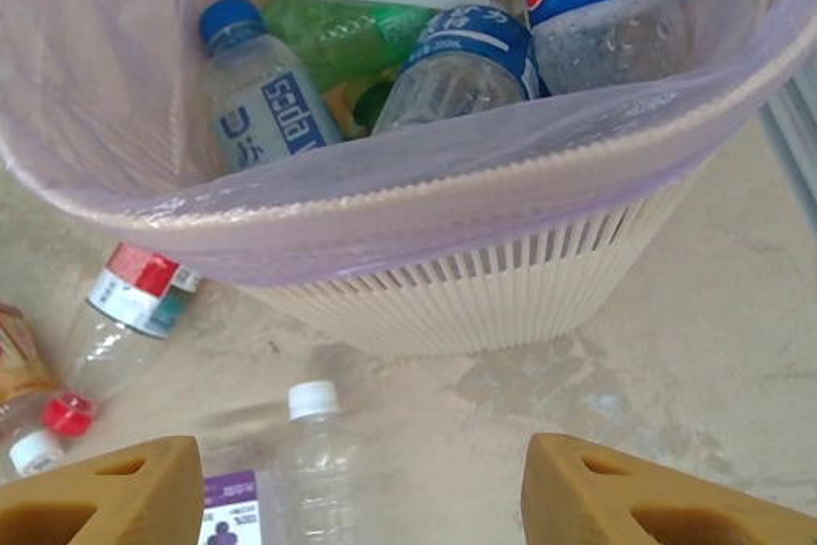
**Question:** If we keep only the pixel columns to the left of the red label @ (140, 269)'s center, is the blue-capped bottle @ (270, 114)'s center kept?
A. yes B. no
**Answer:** B. no

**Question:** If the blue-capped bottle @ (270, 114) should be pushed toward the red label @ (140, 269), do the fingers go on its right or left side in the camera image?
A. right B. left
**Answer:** A. right

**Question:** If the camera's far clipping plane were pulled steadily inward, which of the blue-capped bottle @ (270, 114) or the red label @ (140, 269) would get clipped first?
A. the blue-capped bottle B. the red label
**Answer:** B. the red label

